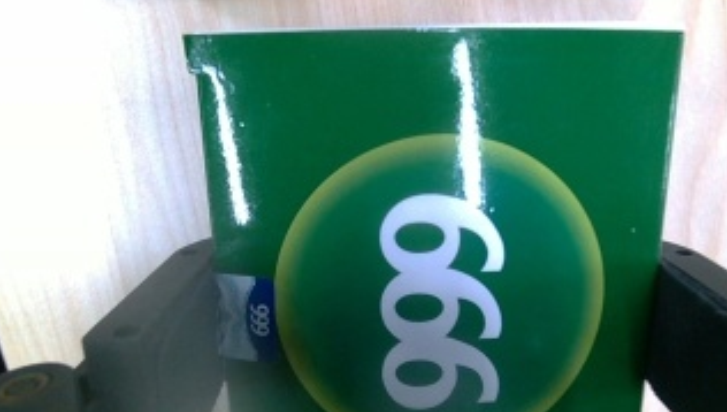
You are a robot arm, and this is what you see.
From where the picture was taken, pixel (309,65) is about 8 centimeters away.
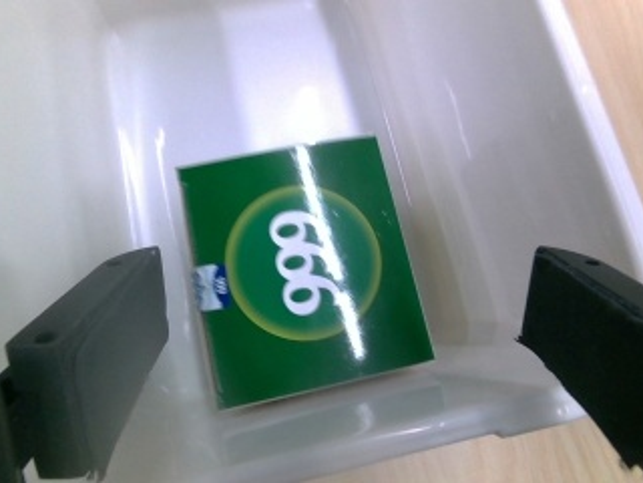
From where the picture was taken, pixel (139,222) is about 23 centimeters away.
